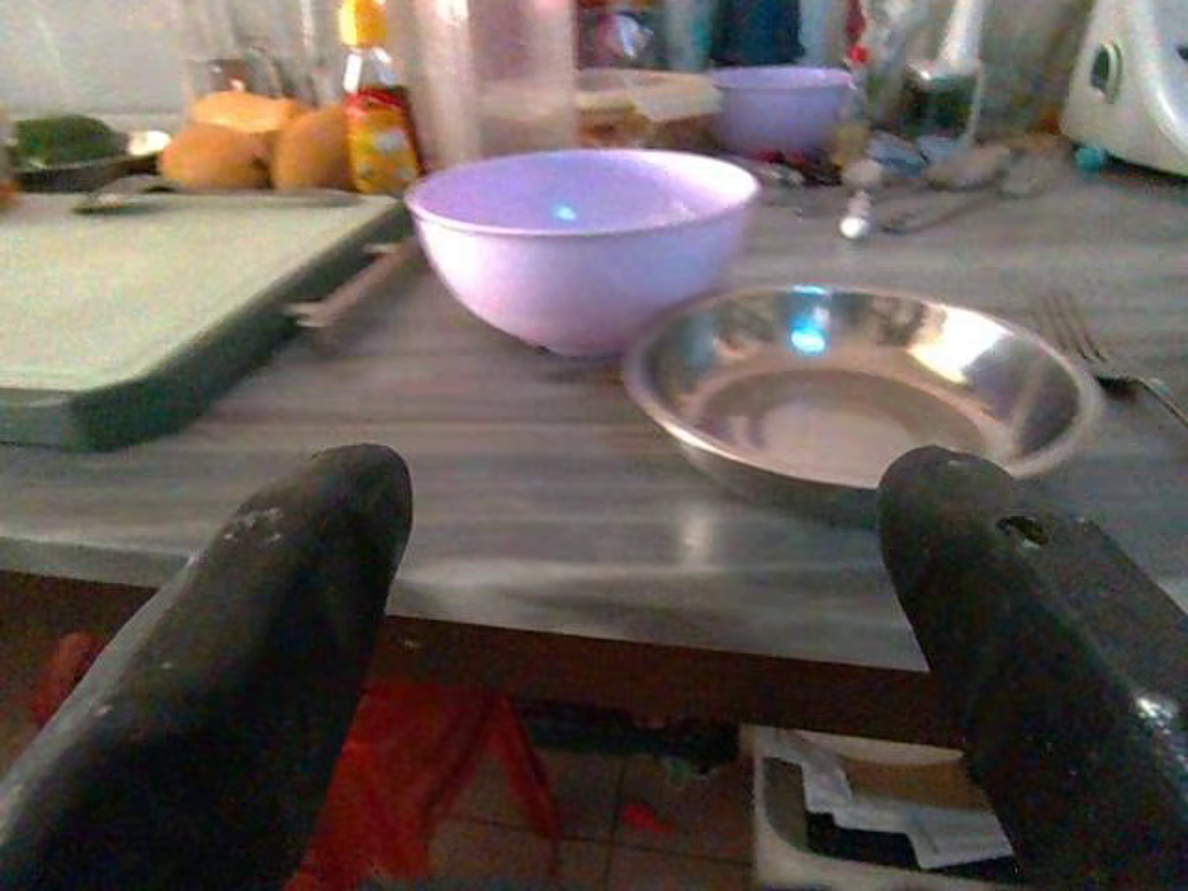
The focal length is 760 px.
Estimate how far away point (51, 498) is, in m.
0.247
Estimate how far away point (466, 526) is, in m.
0.231
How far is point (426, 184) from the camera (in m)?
0.332
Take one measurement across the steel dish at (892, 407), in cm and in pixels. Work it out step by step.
Physical size ~ 14.1 cm
Edges: (630, 395), (1097, 418)
Apparent size = sqrt((1097 - 630)**2 + (418 - 395)**2) = 468 px
